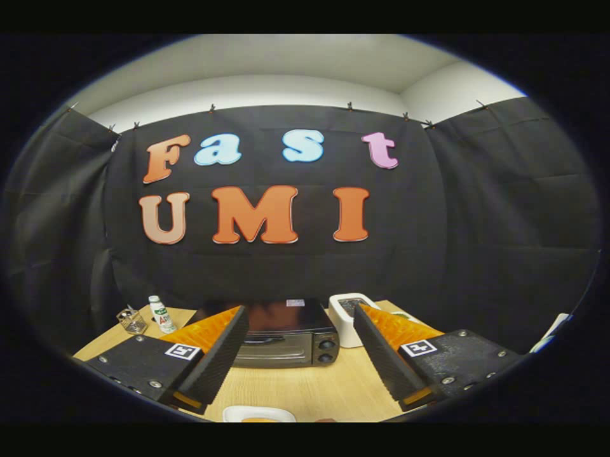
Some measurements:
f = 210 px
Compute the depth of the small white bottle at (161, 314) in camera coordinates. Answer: 50.0 centimeters.
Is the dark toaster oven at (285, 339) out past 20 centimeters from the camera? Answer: yep
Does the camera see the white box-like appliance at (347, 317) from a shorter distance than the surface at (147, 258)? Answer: yep
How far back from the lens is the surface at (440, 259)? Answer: That's 89.2 centimeters.
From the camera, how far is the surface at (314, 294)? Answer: Approximately 85.4 centimeters.
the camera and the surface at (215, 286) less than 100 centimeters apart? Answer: yep
